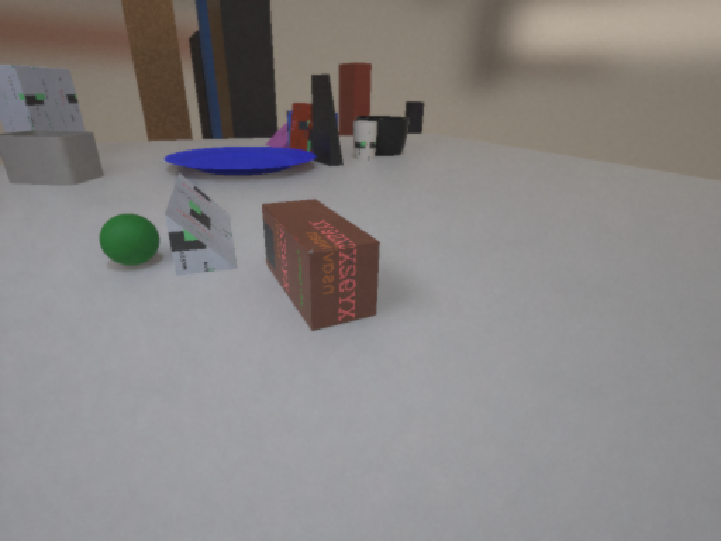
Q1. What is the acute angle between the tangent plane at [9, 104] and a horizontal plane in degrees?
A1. 90

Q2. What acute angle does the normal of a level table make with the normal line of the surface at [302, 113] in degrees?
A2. 80

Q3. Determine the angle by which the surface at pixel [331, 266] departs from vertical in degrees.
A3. 0

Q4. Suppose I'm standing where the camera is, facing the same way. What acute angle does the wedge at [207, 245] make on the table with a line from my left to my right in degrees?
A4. 71

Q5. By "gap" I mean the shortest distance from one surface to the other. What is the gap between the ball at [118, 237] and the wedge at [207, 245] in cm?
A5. 1.1

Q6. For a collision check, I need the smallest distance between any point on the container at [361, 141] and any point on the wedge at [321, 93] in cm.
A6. 6.2

